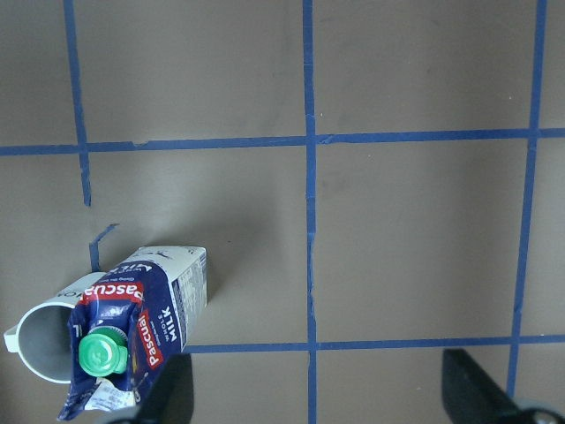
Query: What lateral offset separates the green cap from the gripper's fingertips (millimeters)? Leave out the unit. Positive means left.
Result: +133
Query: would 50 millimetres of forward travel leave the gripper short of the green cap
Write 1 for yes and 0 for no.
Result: 1
